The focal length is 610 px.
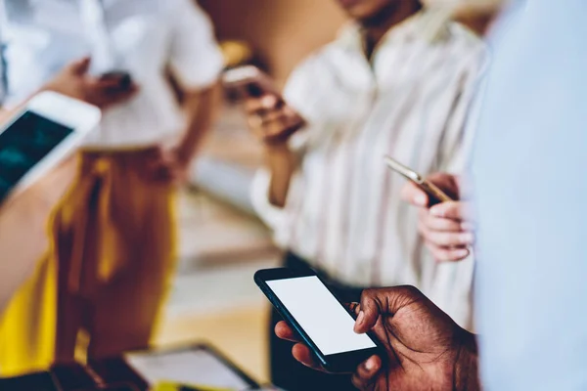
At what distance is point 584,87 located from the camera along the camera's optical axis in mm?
292

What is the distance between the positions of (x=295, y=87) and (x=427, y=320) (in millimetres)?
687

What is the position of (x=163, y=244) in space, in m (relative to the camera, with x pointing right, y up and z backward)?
(-0.26, -0.10, -1.24)

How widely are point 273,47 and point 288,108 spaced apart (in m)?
0.45

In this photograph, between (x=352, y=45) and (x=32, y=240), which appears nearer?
(x=32, y=240)

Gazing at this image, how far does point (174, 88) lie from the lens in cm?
140

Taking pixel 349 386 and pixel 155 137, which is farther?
pixel 155 137

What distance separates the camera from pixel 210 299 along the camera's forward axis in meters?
2.30

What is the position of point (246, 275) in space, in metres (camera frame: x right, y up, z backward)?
(-0.20, -0.33, -2.54)

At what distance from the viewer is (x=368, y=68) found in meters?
0.96

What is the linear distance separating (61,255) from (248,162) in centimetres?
172

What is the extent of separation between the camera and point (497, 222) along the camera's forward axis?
33 cm

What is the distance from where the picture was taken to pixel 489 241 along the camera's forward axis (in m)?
0.33

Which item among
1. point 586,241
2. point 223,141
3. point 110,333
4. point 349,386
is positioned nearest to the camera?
point 586,241

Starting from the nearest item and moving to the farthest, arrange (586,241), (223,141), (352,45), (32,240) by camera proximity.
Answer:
(586,241) → (32,240) → (352,45) → (223,141)

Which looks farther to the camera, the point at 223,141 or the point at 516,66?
the point at 223,141

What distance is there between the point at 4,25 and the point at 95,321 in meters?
0.58

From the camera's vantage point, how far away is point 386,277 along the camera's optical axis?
85 cm

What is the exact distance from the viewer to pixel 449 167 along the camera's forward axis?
0.71 m

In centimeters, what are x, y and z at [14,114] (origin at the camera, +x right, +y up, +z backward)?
(-32, 9, -71)

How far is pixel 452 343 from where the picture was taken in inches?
16.7

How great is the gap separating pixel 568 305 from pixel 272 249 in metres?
2.46

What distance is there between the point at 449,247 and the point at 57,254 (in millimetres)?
750
